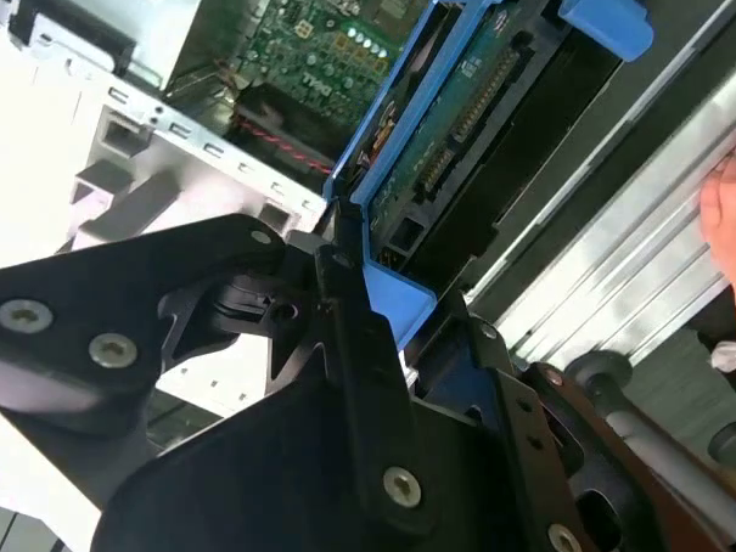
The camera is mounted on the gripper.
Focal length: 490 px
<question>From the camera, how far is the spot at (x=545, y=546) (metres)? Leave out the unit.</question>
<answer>0.067</answer>
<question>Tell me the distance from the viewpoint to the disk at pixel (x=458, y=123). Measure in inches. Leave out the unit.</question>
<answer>4.7</answer>
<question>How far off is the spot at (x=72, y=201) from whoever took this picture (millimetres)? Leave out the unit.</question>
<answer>441</answer>
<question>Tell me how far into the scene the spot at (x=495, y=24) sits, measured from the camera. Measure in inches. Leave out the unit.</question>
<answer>4.8</answer>
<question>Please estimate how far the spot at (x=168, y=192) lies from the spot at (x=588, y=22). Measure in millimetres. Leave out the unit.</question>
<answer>428</answer>
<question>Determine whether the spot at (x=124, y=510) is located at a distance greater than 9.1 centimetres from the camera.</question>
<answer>No.</answer>
